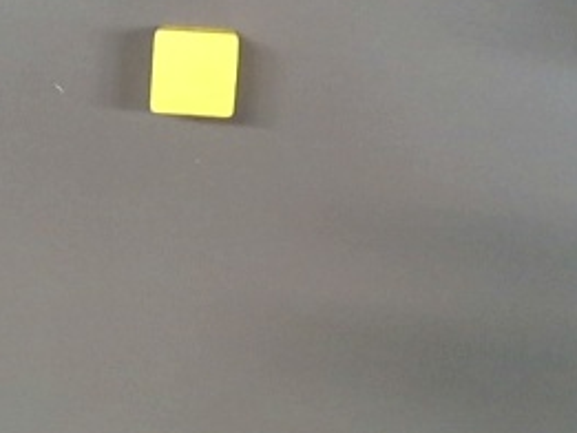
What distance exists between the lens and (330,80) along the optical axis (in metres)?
0.55

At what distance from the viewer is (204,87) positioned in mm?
512

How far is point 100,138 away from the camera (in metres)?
0.55

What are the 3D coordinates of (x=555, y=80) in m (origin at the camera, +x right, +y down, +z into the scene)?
(0.169, -0.088, 0.566)

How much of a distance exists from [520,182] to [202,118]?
213 mm

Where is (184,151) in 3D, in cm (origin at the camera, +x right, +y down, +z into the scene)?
(-6.8, -4.3, 55.7)

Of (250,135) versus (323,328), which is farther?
(323,328)

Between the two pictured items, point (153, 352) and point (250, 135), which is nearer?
point (250, 135)

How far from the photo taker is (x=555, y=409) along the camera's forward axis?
631 mm

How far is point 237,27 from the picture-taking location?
0.54 meters

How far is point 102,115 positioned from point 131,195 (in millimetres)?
56

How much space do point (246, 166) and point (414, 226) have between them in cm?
11.9

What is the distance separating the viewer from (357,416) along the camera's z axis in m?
0.62

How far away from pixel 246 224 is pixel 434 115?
14.1 cm

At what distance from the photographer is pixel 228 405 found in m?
0.61

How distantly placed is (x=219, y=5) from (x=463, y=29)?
15.5cm

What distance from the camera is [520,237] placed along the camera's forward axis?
59.4cm

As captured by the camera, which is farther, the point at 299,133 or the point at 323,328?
the point at 323,328

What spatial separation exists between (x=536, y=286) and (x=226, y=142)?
23.1 centimetres

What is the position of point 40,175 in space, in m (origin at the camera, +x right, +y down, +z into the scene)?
(-0.164, -0.027, 0.552)

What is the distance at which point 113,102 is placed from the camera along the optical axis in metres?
0.54
